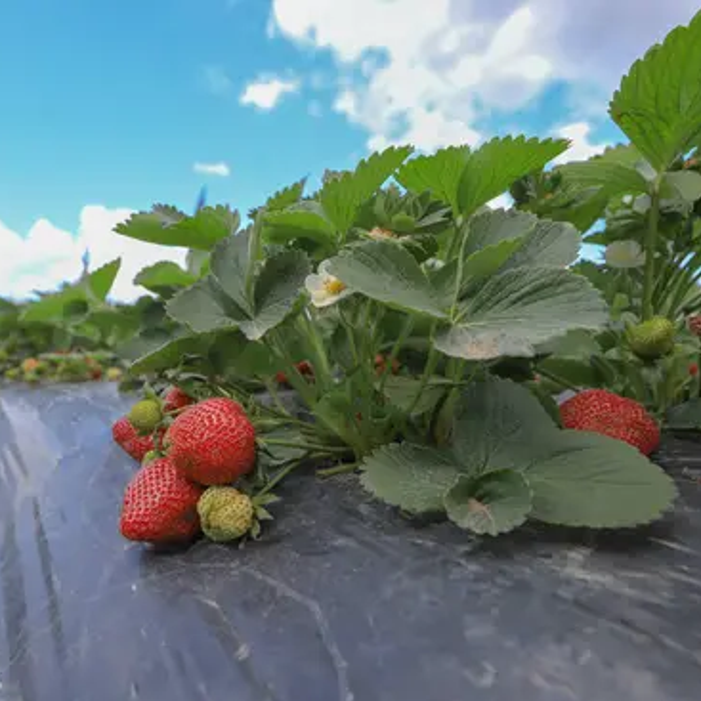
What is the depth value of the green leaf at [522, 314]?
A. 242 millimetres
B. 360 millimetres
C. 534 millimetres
A.
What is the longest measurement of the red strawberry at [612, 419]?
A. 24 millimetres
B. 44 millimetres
B.
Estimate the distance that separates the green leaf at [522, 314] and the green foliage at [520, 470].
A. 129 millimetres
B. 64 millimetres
B.
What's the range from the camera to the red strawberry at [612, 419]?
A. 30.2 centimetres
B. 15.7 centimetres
A.
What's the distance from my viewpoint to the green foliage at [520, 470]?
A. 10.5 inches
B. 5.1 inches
A.
